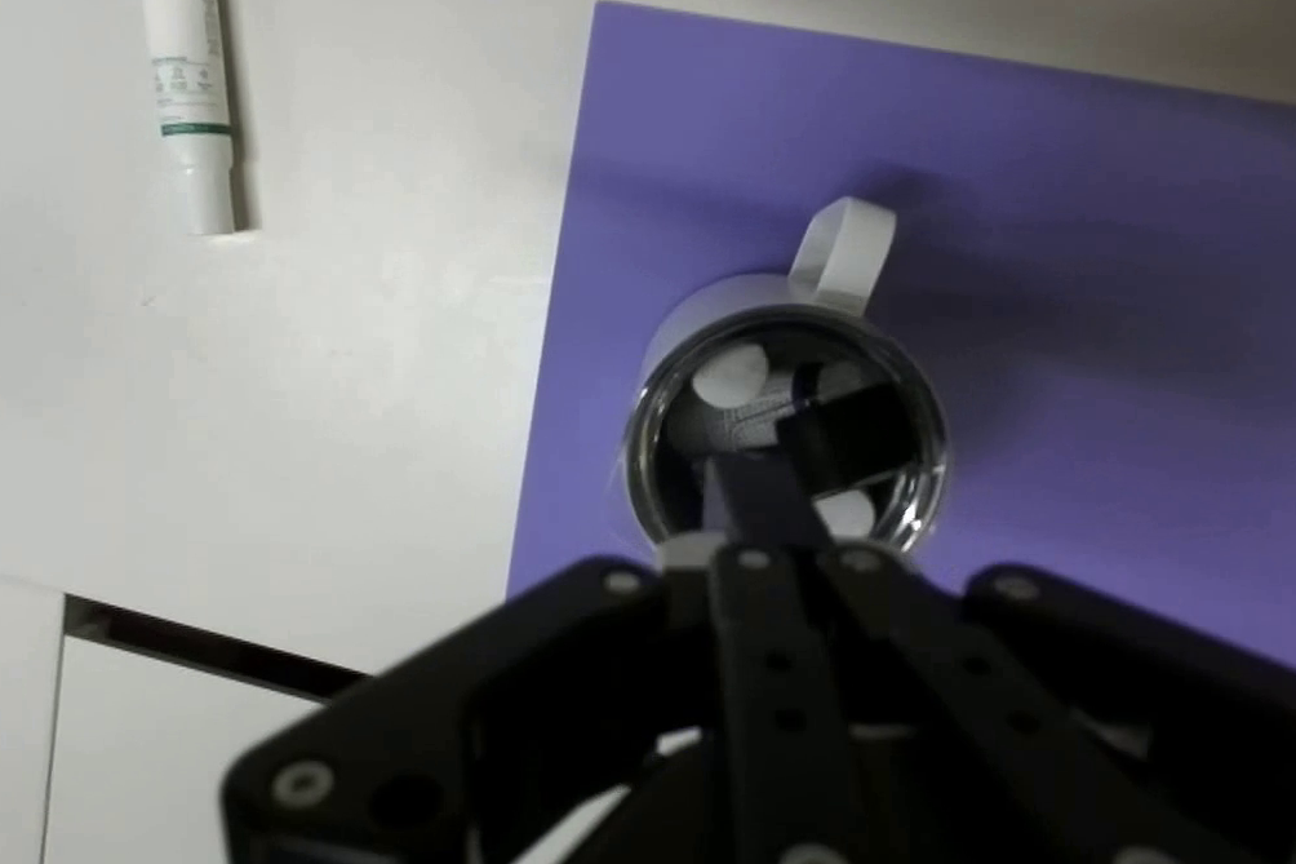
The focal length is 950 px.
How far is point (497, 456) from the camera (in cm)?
36.6
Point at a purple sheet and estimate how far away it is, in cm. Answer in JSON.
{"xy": [1139, 301], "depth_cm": 32.7}
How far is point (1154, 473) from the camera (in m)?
0.341
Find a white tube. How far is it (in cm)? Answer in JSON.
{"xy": [198, 103], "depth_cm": 32.5}
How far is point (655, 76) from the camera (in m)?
0.324
